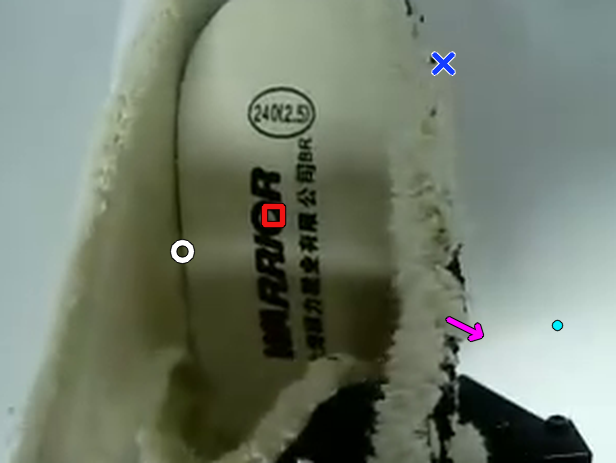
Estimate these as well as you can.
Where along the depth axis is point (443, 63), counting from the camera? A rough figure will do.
110 mm
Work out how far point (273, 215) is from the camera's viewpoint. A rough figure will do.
103 mm
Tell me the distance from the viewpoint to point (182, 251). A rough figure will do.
113 mm
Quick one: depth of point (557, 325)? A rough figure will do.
111 mm
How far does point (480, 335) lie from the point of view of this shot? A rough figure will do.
119 mm
